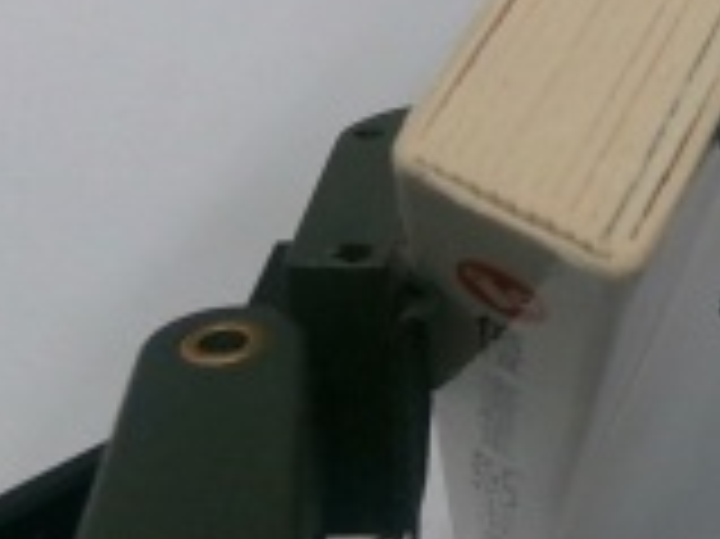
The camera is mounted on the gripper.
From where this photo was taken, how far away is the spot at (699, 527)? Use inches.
Close to 7.0 in.
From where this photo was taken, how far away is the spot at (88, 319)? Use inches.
Close to 8.9 in.
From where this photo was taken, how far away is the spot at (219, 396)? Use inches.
Close to 2.9 in.
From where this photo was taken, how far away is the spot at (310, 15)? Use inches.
Close to 10.1 in.
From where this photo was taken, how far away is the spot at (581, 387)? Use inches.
Close to 3.5 in.
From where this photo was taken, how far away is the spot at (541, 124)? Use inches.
Close to 3.1 in.
